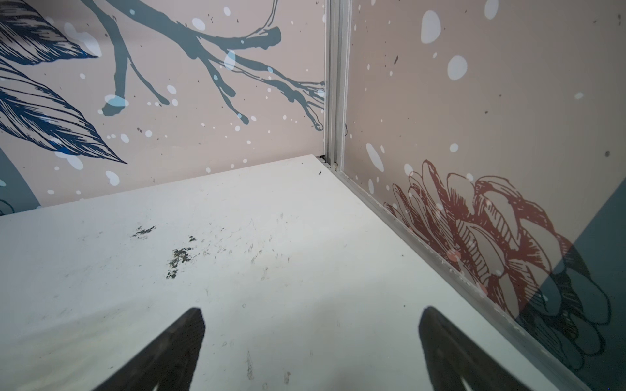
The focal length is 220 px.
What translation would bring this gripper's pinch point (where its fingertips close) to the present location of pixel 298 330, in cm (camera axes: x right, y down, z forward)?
(-1.2, 7.3, 11.4)

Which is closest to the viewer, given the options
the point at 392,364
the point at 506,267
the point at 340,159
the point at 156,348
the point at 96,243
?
the point at 156,348

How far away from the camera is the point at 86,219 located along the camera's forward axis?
1.134 ft

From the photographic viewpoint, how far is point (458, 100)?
0.252m

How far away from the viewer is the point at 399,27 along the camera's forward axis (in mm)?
303

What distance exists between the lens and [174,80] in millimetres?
391

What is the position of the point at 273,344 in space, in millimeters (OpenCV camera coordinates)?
(-35, 129, 199)

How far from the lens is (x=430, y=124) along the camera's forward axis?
0.294m

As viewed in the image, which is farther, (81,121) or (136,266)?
(81,121)

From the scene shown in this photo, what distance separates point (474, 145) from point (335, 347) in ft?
0.813

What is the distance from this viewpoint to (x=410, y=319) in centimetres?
21.5

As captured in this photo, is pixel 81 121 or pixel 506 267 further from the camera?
pixel 81 121

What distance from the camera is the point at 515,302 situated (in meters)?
0.250

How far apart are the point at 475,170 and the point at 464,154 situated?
2.2cm

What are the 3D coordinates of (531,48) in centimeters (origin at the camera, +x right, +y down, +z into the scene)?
(18.5, -11.3, 18.5)

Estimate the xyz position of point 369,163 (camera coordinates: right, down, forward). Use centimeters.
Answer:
(11.6, -5.5, 44.6)

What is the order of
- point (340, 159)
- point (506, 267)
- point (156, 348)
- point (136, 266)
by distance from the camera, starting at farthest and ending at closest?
point (340, 159)
point (136, 266)
point (506, 267)
point (156, 348)

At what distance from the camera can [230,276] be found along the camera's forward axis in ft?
0.849

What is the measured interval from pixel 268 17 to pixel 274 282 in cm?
42.1

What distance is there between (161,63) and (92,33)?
8.7 cm

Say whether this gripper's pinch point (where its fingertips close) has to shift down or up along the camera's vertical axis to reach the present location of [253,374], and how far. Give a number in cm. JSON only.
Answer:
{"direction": "down", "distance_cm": 9.1}

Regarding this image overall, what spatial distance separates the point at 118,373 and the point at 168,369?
0.050 feet

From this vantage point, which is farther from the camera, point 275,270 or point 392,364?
point 275,270

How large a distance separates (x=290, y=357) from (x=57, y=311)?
24.8 cm

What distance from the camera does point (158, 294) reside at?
0.787 ft

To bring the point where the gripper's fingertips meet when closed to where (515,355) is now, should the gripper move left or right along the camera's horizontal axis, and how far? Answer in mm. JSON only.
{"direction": "right", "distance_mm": 176}

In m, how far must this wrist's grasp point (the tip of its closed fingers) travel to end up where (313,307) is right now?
0.146
